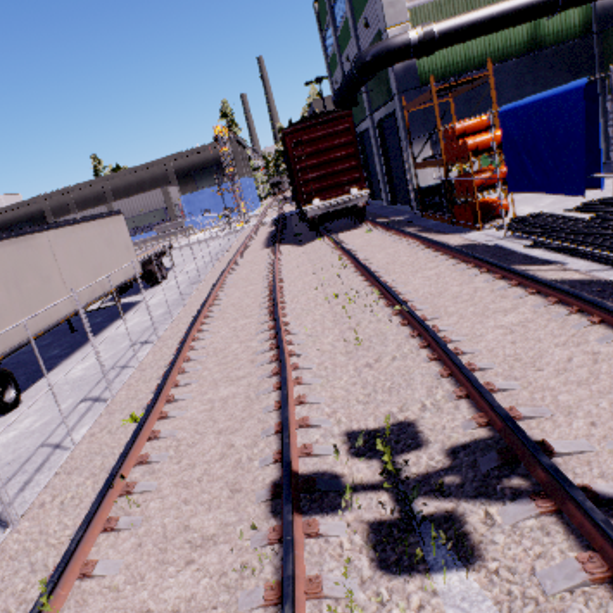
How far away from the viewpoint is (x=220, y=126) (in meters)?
52.0

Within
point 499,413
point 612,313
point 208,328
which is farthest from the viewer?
point 208,328

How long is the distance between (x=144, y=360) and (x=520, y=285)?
787 centimetres

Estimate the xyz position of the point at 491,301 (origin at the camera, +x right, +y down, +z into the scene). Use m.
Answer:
(3.06, -0.02, 9.85)

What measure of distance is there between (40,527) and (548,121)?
37.8 ft

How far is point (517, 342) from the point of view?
7730 mm

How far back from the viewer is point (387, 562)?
4147 mm

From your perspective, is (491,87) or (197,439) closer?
(197,439)

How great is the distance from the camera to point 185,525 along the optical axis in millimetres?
5063

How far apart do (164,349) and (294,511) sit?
8347 millimetres

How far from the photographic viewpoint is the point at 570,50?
25.5 m

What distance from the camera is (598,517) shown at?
3.81m

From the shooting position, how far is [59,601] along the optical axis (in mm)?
4202

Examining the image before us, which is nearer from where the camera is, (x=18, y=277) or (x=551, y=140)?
(x=551, y=140)

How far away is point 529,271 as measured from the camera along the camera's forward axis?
36.4ft

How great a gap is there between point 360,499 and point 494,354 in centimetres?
334

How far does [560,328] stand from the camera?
7.85 m

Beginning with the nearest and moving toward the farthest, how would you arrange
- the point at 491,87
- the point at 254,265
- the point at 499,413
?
the point at 499,413, the point at 491,87, the point at 254,265

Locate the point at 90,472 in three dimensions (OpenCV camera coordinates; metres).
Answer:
(-2.81, 2.15, 6.68)

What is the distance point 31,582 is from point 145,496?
1.46m

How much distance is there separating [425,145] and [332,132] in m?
4.08

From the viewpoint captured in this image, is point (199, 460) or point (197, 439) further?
point (197, 439)

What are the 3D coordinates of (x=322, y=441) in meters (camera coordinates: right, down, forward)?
(0.15, 1.55, 6.20)
